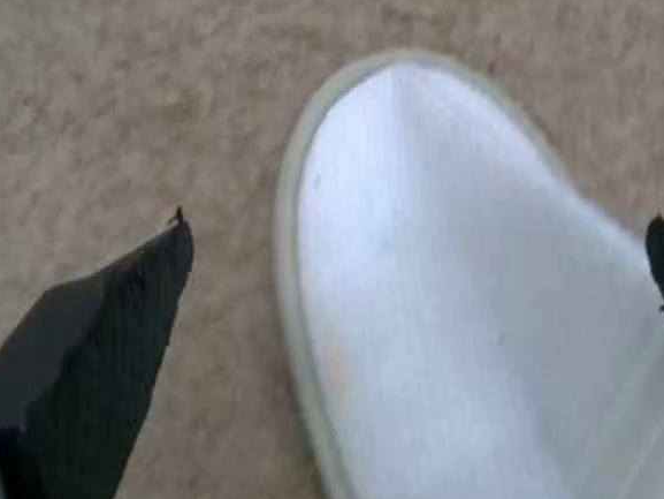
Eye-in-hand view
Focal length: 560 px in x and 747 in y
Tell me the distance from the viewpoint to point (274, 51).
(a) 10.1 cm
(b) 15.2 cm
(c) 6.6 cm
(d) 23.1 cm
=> d
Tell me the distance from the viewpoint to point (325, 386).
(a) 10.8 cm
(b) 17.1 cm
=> b
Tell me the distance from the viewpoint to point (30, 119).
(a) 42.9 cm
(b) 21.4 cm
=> b
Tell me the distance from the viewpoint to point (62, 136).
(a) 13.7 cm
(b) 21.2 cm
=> b
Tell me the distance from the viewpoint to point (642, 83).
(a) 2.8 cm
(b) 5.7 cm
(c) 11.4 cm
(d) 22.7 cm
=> d
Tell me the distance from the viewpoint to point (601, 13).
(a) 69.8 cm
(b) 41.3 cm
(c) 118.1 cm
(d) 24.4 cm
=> d
